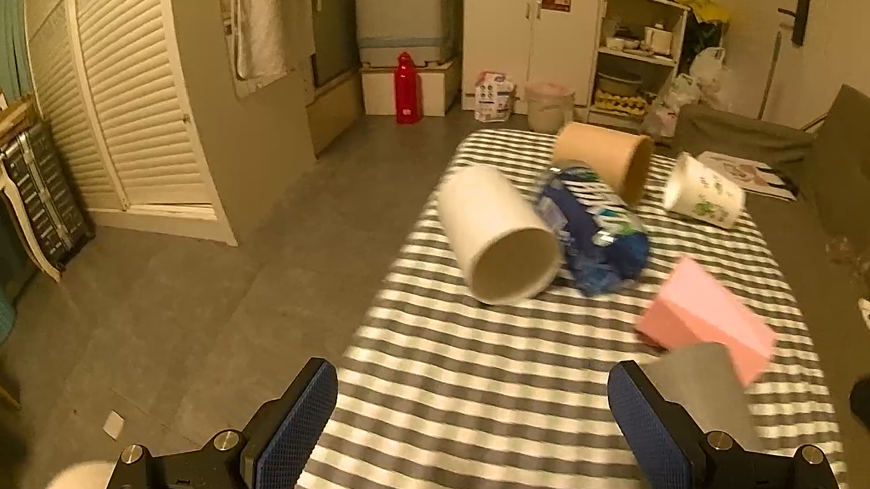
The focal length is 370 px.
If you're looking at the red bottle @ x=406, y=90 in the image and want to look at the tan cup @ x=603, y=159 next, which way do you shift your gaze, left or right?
right
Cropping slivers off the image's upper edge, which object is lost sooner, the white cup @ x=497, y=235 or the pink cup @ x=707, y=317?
the white cup
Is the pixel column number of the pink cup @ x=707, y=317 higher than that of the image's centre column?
yes
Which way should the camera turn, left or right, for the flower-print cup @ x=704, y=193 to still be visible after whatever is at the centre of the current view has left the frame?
right
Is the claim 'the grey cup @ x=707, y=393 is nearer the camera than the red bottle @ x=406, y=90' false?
no
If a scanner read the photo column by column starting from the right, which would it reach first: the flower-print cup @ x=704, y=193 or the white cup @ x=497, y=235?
the flower-print cup
